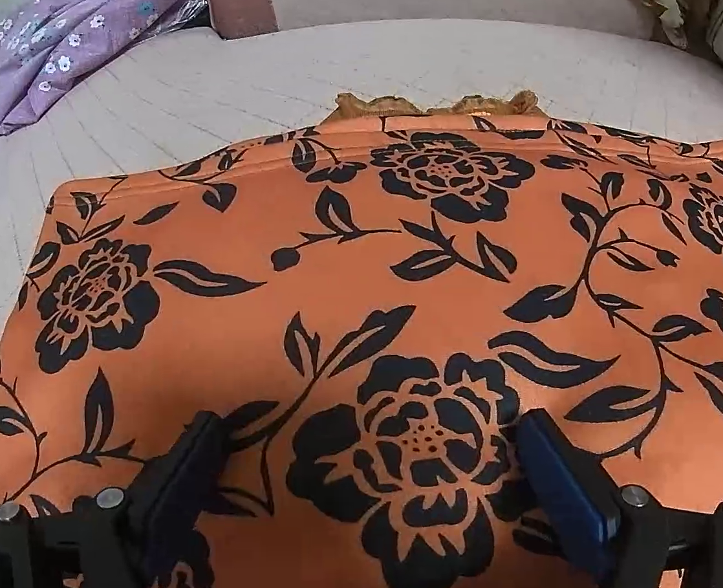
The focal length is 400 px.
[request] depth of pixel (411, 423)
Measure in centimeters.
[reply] 10.9 centimeters.
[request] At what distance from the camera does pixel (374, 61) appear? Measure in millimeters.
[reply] 328 millimeters.
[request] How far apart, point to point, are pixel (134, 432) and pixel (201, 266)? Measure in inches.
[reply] 2.8 inches.
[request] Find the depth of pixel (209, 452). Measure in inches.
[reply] 3.7 inches.
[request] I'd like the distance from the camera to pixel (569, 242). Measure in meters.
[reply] 0.151 meters.
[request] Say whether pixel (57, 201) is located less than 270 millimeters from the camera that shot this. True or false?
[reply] True.
